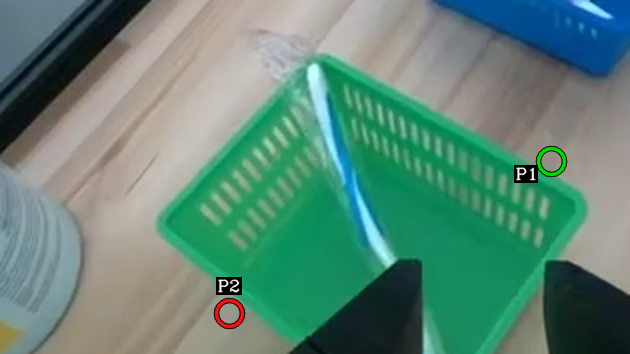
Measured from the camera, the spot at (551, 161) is 31.5 centimeters away.
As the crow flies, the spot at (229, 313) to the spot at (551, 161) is 17.7 centimeters.
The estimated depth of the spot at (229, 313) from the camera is 32.8 centimeters.
